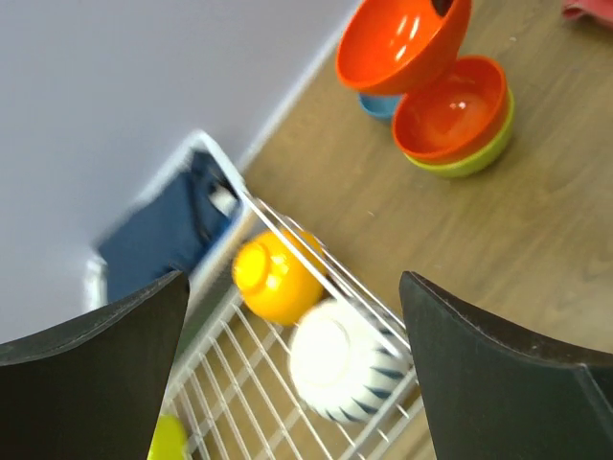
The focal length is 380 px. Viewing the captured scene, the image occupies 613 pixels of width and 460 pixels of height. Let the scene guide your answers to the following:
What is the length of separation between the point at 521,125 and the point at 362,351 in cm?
28.6

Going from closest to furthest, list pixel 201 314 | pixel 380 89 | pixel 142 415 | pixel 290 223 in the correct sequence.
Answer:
pixel 142 415, pixel 380 89, pixel 290 223, pixel 201 314

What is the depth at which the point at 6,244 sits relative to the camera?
57.8cm

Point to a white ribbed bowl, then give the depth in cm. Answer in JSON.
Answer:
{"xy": [345, 359], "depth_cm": 29.8}

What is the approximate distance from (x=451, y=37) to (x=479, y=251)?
19.7 cm

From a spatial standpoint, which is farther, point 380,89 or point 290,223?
point 290,223

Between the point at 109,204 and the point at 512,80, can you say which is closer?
the point at 512,80

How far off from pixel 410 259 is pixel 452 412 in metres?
0.318

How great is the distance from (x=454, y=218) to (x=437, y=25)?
0.184 m

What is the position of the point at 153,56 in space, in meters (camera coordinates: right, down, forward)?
(-0.229, -0.263, 0.548)

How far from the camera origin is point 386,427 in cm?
35.4

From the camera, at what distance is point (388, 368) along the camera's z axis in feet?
0.975

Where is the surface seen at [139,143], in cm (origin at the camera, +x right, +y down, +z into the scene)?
(-27.3, -14.7, 60.0)

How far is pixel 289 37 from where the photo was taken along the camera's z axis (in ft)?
2.084

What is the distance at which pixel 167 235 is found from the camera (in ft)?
1.701

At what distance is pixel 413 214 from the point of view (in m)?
0.425

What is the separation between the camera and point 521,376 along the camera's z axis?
0.065 m

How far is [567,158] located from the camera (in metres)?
0.345
